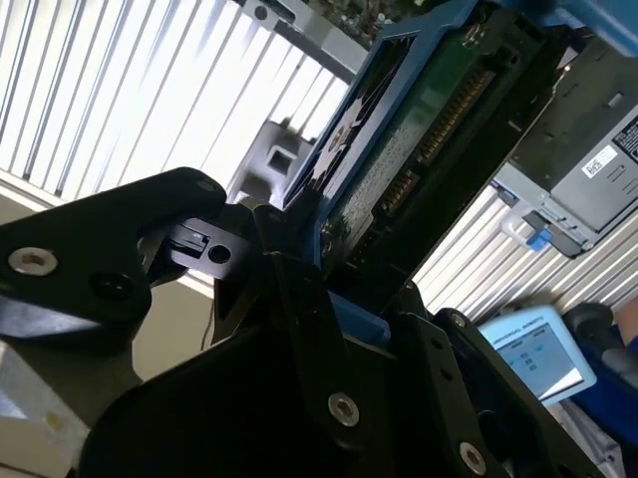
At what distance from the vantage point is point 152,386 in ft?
0.208

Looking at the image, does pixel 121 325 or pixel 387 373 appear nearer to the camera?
pixel 121 325

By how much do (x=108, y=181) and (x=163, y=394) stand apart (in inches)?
20.34

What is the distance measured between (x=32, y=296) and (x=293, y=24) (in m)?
0.275

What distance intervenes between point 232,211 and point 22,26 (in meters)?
0.472

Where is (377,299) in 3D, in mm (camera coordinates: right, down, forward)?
(18, 19, 118)

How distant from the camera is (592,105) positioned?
335 millimetres

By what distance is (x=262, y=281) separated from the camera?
96mm

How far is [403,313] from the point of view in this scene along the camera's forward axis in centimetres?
11.3

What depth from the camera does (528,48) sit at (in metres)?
0.095

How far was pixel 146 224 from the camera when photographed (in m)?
0.088

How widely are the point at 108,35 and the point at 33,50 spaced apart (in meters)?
0.089

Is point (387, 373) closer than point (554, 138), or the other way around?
point (387, 373)

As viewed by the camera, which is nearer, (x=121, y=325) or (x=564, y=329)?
(x=121, y=325)

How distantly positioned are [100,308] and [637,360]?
0.700 m

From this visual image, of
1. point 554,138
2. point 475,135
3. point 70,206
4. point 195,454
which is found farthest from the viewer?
point 554,138

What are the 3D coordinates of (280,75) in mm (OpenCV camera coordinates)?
(-41, -181, 440)

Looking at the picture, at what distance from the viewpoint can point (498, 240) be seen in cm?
54.3

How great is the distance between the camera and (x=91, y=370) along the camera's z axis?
64mm

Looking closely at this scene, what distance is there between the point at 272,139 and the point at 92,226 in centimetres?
41.0

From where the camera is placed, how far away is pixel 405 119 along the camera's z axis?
4.66 inches

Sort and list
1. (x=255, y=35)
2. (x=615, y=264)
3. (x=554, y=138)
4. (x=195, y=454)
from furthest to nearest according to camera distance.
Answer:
(x=615, y=264) > (x=255, y=35) > (x=554, y=138) > (x=195, y=454)

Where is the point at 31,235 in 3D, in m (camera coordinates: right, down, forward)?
(-0.052, 0.000, 0.070)
